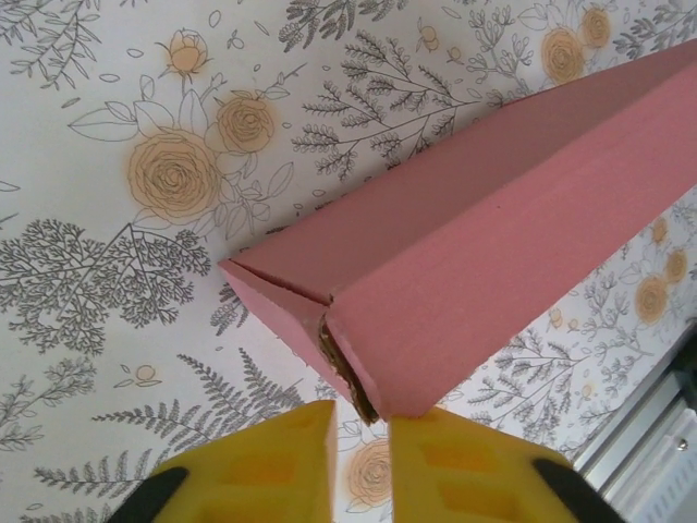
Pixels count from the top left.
Question: I'm trying to figure out if the spot at pixel (466,130) or the spot at pixel (81,451) is closer to the camera. Which?
Answer: In this photo, of the spot at pixel (466,130) and the spot at pixel (81,451), the one closer to the camera is the spot at pixel (81,451).

Question: From this vantage point, how far off is the spot at pixel (578,290)?
Answer: The z-distance from the camera to the spot at pixel (578,290) is 30.4 centimeters.

Question: Looking at this photo, what's the depth of the spot at pixel (427,382)?
Answer: From the lens, the spot at pixel (427,382) is about 8.7 centimeters away.

Question: Between the spot at pixel (355,376) and the spot at pixel (613,499), which is at greater depth?
Answer: Between the spot at pixel (355,376) and the spot at pixel (613,499), the object deeper in the scene is the spot at pixel (613,499).

